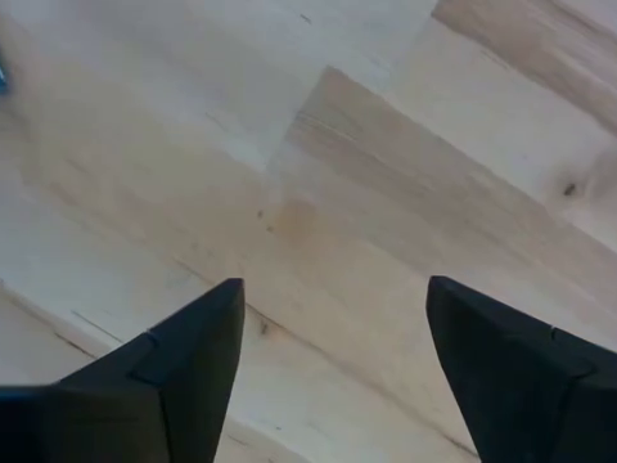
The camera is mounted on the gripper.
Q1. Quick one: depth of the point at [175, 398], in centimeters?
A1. around 6.3 cm

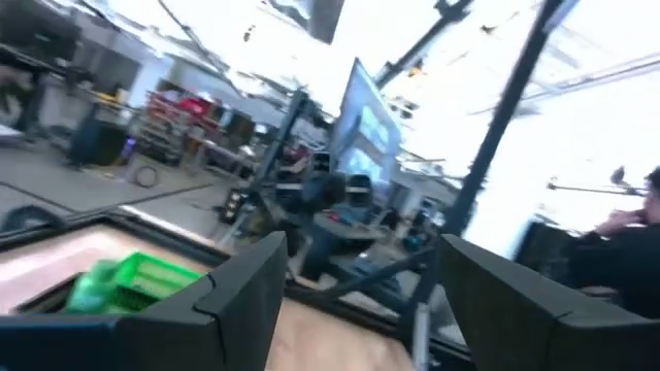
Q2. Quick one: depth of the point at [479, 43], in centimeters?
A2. around 292.9 cm

